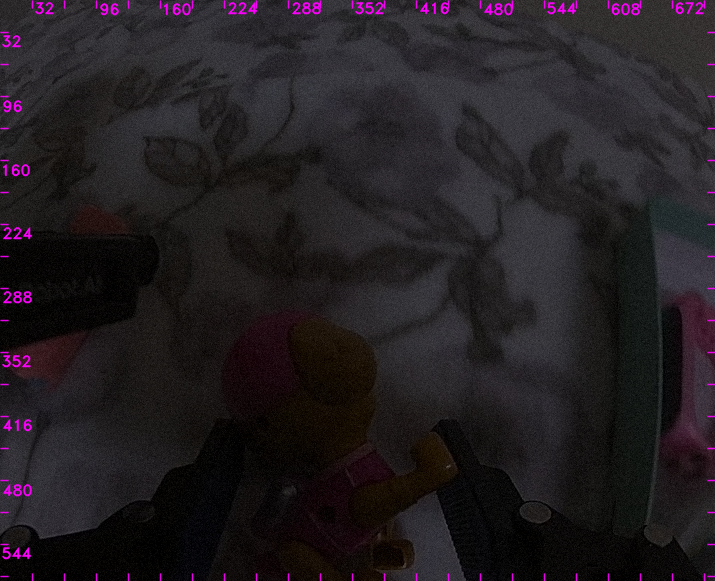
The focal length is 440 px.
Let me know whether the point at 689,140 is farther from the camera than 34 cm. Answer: No.
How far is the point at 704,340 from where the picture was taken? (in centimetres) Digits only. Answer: 12.7
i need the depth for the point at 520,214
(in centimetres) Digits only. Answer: 16.3
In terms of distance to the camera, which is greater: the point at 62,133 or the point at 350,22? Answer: point at 350,22
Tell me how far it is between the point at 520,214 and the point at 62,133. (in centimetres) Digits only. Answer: 25.4
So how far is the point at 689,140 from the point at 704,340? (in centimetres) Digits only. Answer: 14.4
